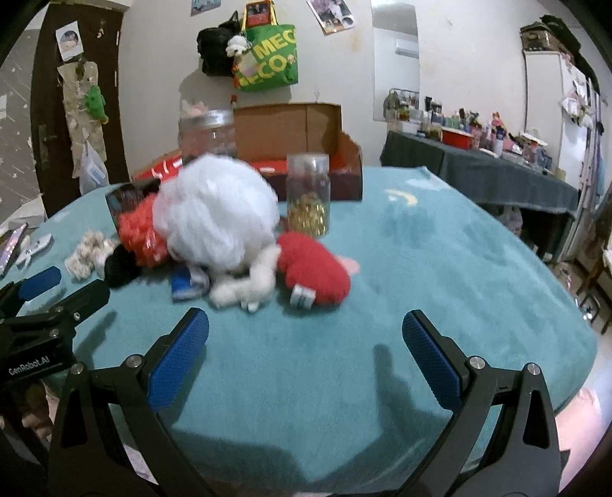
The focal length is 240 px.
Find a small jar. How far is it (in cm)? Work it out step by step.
Position in the image: (309, 185)
Opposite edges: (287, 195), (330, 195)
Apparent span = 330 - 287 = 43 px
Real span ≈ 4.1 cm
Depth = focal length * real span / apparent span = 240 * 4.1 / 43 = 22.9 cm
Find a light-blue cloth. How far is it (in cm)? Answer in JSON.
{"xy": [319, 399], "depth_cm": 9.7}
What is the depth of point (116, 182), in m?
1.247
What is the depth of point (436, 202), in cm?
31.5
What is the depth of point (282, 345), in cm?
12.7
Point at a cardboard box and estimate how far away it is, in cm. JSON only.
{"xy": [268, 132], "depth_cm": 49.5}
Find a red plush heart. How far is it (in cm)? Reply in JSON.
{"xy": [306, 264], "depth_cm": 14.8}
